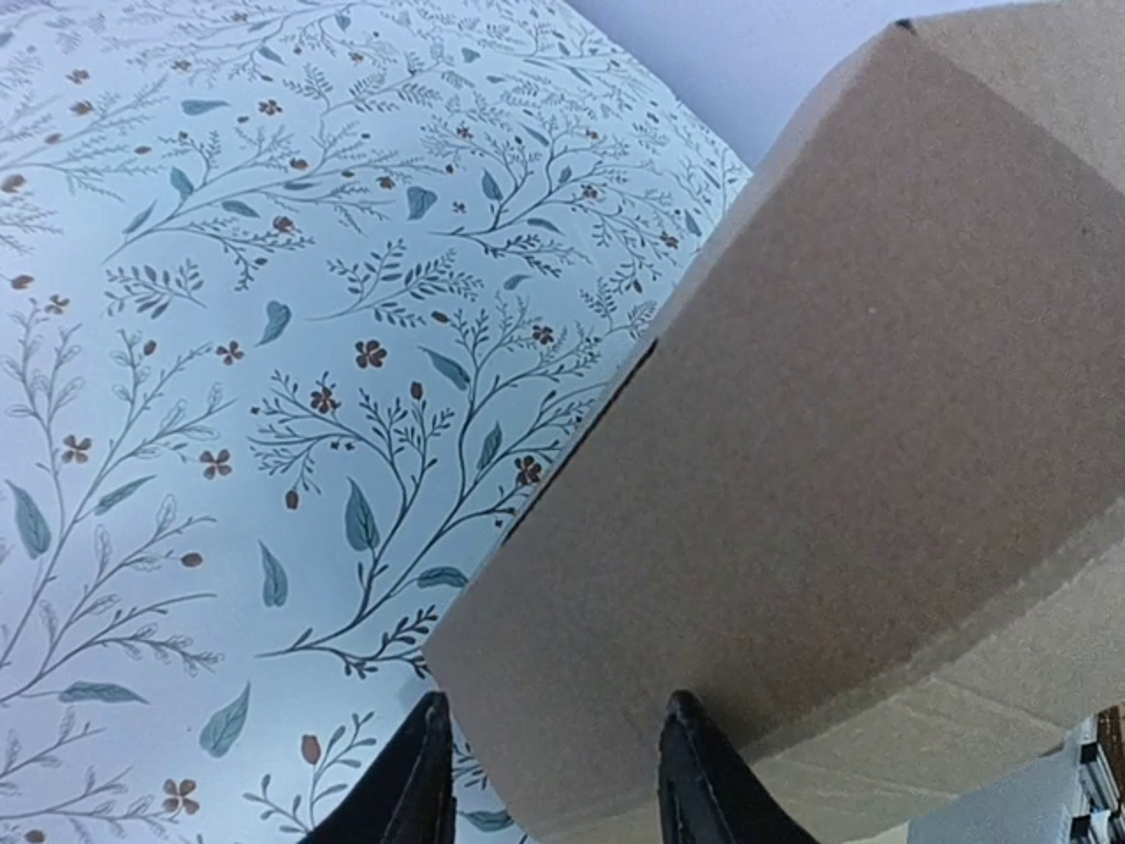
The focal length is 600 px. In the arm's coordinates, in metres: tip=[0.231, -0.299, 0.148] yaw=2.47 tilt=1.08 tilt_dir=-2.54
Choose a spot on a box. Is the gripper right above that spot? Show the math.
Box: pixel (834, 517)
Where the gripper would land: (371, 729)
Gap right in the image ~ 0.016 m
Gap up in the image ~ 0.023 m
Image right, in the arm's axes = (cos(yaw), sin(yaw)) = (cos(2.47), sin(2.47)) = (-0.783, 0.622)
Image up, in the arm's axes = (-sin(yaw), cos(yaw)) = (-0.622, -0.783)
Move = gap right * image right + gap up * image up = 0.016 * (-0.783, 0.622) + 0.023 * (-0.622, -0.783) = (-0.027, -0.008) m
New position = tip + move = (0.231, -0.299) + (-0.027, -0.008) = (0.204, -0.307) m
Distance to move = sqrt((-0.027)**2 + (-0.008)**2) = 0.028 m
Lined up (within 0.02 m)? 0.028 >= 0.02, so no
